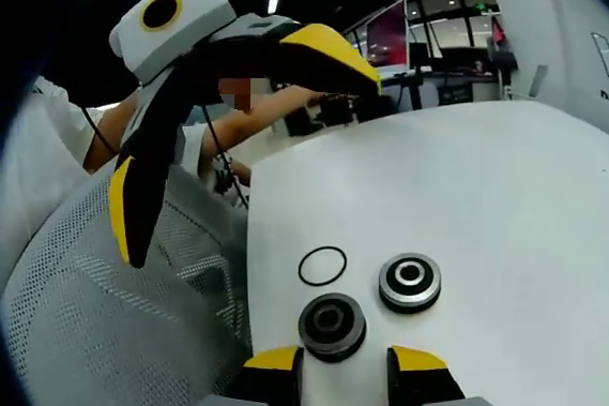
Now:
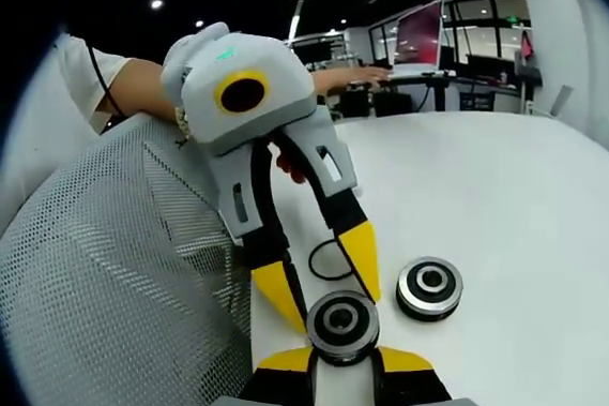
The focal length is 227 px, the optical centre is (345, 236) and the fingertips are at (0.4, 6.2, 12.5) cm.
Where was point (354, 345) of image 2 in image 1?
[343, 342]
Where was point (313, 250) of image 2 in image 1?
[301, 260]
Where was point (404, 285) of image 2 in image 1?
[384, 282]
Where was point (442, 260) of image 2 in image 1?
[419, 255]
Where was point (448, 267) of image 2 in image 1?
[426, 260]
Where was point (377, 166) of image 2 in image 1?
[355, 172]
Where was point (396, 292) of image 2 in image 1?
[378, 289]
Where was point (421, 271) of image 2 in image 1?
[399, 267]
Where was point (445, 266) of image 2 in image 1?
[422, 259]
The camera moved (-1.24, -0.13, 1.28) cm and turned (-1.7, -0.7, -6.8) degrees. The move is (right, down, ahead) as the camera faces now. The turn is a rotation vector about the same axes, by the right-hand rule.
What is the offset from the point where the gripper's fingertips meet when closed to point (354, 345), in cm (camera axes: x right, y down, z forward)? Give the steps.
In image 1: (343, 342)
Lens distortion: too large to triangulate
Estimated depth: about 10.9 cm
Right of the camera: about 0.5 cm
Down from the camera: about 5.7 cm
Offset = (right, down, depth) - fingertips = (0.5, 5.7, 10.9) - (0.4, 6.2, 12.5) = (0.1, -0.5, -1.6) cm
Would closing now pinch that exact spot? yes
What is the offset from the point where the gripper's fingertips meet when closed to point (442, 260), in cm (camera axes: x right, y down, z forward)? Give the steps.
In image 1: (419, 255)
Lens distortion: too large to triangulate
Estimated depth: about 13.9 cm
Right of the camera: about 6.4 cm
Down from the camera: about 1.6 cm
Offset = (right, down, depth) - fingertips = (6.4, 1.6, 13.9) - (0.4, 6.2, 12.5) = (6.0, -4.6, 1.4) cm
Would closing now pinch that exact spot? no
